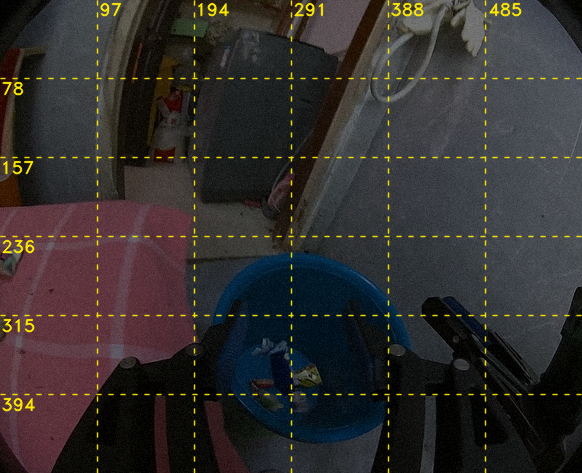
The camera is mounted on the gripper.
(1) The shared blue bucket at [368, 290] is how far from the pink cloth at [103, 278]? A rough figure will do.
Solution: 0.35 m
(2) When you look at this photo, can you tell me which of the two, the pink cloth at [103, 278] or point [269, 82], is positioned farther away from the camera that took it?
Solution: point [269, 82]
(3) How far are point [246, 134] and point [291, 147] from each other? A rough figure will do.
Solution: 0.24 m
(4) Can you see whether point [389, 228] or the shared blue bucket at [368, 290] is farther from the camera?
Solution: point [389, 228]
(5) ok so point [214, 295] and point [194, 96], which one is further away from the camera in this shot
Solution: point [194, 96]
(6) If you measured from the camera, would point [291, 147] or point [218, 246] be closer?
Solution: point [218, 246]
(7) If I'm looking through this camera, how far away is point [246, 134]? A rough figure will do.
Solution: 0.94 m
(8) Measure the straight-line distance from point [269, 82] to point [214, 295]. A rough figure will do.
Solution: 0.86 m
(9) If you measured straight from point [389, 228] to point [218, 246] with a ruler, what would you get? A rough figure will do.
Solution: 0.65 m
